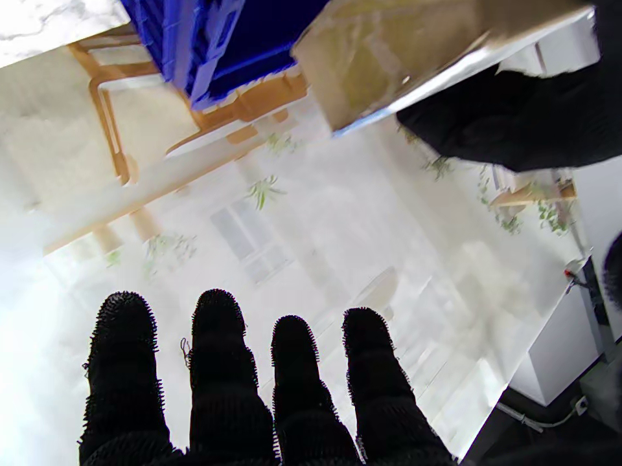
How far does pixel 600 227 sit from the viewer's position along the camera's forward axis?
1552 millimetres

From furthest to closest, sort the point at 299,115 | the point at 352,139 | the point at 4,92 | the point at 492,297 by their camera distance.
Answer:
the point at 492,297 → the point at 352,139 → the point at 299,115 → the point at 4,92

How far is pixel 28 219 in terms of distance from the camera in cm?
46.6

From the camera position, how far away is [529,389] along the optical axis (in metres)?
1.758

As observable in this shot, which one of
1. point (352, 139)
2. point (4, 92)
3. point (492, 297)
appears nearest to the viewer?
point (4, 92)

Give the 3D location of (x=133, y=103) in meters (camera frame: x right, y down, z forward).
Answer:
(-0.284, -0.207, 0.571)

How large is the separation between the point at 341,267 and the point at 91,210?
17.44 inches

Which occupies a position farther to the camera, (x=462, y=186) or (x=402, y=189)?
(x=462, y=186)

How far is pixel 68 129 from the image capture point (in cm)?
50.3

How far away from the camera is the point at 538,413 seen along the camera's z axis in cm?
180.5

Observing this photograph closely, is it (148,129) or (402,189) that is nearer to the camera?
(148,129)

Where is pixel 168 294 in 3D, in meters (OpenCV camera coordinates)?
(-0.228, 0.098, 0.568)

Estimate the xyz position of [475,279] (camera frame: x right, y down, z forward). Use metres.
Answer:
(0.429, 0.122, 0.912)

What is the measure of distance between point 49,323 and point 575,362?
231.2 centimetres

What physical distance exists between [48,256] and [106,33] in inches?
13.66

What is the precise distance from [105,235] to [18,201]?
0.114m

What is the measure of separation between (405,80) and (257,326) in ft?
1.823

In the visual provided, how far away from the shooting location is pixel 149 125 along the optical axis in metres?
0.588

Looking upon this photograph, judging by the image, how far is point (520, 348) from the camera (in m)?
0.951

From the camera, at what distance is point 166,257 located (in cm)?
57.7

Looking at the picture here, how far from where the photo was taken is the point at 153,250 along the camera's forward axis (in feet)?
1.873

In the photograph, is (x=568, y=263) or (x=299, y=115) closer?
(x=299, y=115)

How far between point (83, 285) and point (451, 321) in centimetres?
75.4
